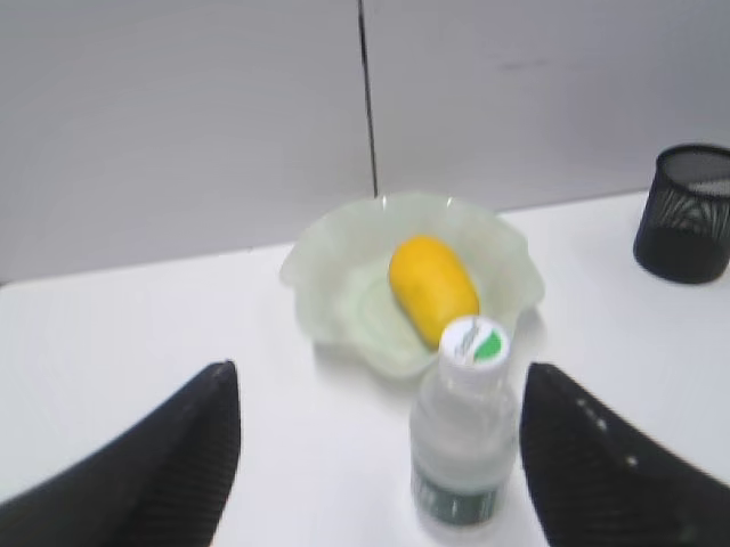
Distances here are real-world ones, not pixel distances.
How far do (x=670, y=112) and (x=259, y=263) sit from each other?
433 millimetres

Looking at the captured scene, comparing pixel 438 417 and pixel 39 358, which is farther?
pixel 39 358

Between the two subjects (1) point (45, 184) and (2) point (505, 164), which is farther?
(2) point (505, 164)

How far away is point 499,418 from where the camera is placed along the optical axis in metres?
0.257

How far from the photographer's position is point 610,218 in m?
0.555

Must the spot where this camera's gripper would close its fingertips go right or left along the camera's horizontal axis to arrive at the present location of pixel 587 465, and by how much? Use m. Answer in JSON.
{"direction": "right", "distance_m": 0.032}

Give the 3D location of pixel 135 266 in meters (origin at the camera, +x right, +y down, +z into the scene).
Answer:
(-0.228, 0.012, 0.560)

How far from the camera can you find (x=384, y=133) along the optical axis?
1.750ft

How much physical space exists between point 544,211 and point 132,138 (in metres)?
0.399

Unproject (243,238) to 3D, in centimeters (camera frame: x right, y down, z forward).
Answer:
(-12.5, -1.5, 57.6)

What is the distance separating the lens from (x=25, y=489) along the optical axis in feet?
1.271

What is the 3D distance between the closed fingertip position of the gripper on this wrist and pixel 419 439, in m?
0.166

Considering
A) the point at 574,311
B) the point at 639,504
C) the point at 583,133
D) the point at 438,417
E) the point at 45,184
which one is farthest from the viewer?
the point at 583,133

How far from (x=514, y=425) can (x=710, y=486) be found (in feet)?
0.656

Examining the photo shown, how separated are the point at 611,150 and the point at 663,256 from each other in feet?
0.485

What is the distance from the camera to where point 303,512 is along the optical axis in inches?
14.26

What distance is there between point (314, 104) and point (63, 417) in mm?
325

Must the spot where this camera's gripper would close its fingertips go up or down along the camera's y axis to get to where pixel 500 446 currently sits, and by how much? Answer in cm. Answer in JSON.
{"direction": "down", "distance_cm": 5.5}

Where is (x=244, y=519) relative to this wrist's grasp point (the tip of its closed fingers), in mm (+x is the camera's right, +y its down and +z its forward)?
(-80, 135, 242)

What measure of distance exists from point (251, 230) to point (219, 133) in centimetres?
11.4

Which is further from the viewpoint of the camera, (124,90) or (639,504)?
(124,90)

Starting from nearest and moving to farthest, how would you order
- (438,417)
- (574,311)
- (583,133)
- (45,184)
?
(438,417), (574,311), (45,184), (583,133)

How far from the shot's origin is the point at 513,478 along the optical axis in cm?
36.9

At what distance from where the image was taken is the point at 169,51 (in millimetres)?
458

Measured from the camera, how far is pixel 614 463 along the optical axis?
8.0cm

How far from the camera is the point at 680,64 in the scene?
52.8 centimetres

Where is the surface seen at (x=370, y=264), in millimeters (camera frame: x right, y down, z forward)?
(5, 11, 527)
